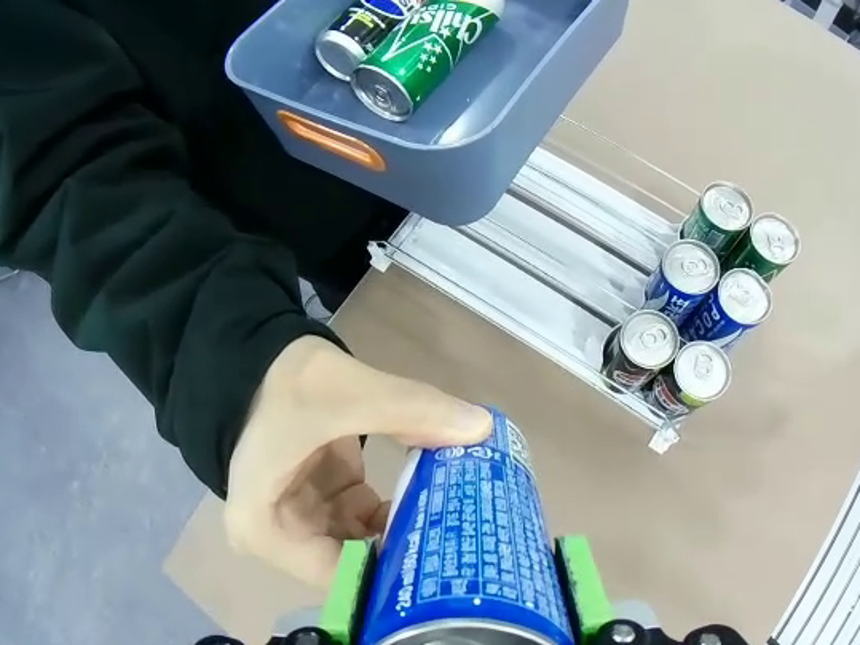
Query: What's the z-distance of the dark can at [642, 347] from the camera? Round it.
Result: 47 cm.
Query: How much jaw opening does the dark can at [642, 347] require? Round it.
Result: 5 cm.
